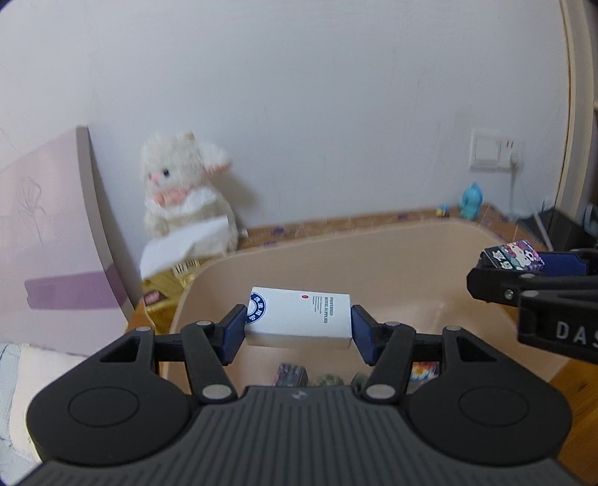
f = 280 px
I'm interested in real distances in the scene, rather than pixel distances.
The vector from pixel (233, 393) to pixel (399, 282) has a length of 27.0 centimetres.
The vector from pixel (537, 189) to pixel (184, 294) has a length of 83.5 centimetres.
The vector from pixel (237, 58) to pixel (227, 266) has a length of 36.1 centimetres.
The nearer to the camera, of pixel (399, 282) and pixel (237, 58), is pixel (399, 282).
